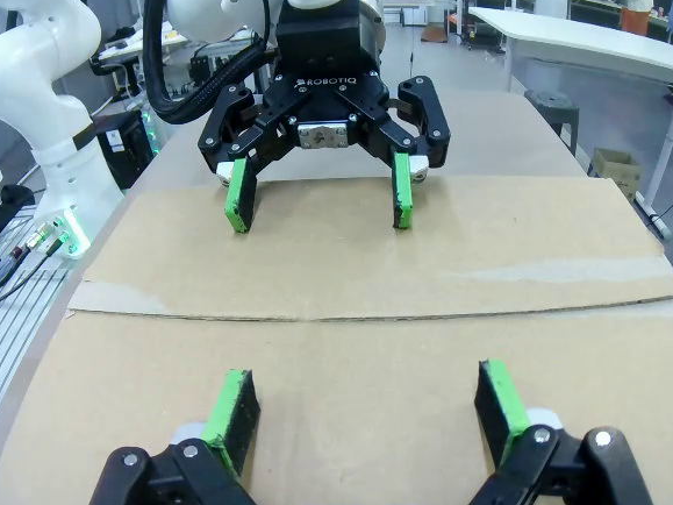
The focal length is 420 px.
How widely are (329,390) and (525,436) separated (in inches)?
3.25

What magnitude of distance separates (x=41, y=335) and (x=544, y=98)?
7.493ft

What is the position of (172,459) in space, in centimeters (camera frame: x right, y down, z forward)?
(-4.3, 5.3, 9.4)

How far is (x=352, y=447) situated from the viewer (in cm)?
13.7

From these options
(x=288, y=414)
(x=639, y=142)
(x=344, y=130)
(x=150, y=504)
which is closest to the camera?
(x=150, y=504)

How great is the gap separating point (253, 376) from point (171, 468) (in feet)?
0.241

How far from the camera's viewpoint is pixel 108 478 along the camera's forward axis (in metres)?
0.082

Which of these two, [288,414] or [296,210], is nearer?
[288,414]

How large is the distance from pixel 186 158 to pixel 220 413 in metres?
0.506

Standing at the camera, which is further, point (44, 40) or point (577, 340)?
point (44, 40)

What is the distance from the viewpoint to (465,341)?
0.169m

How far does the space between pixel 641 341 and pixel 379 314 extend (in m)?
0.125

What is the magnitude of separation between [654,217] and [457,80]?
81.68 inches

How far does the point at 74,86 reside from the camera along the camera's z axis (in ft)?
9.976

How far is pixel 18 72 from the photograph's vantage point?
0.392 metres

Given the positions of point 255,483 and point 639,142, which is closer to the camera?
point 255,483

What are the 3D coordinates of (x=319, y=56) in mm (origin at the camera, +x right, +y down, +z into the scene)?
(-12, -124, 247)

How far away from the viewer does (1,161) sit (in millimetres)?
2561

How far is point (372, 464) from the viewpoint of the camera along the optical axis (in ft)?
0.432

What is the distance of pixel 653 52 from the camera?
1.138 m

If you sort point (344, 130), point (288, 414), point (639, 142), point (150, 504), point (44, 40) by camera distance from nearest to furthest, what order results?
point (150, 504)
point (288, 414)
point (344, 130)
point (44, 40)
point (639, 142)

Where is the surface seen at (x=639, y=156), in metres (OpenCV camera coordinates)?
(1.985, -0.637, 2.197)

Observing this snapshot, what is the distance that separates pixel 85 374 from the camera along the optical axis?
16.8cm
